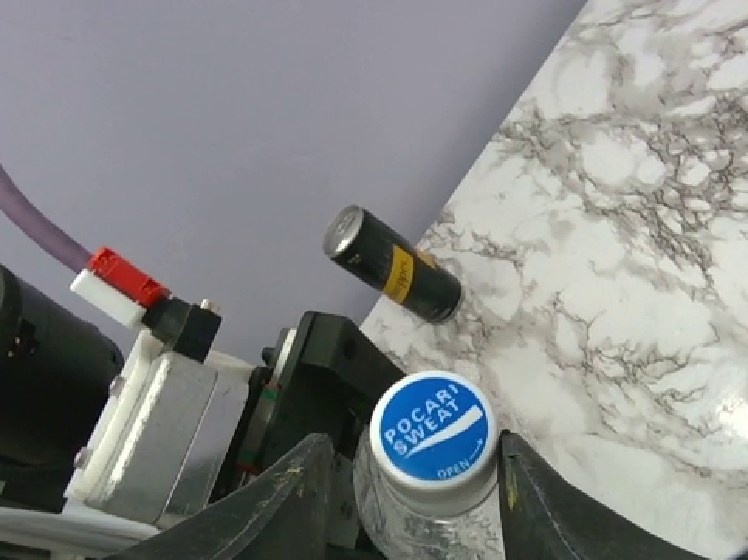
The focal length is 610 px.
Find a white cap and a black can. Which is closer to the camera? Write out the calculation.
White cap: pixel (431, 429), depth ≈ 13.6 cm
Black can: pixel (363, 243), depth ≈ 54.3 cm
Compare the depths: 13.6 < 54.3
Closer to the camera: white cap
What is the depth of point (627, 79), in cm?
58.9
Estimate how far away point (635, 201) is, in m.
0.521
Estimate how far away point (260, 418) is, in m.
0.207
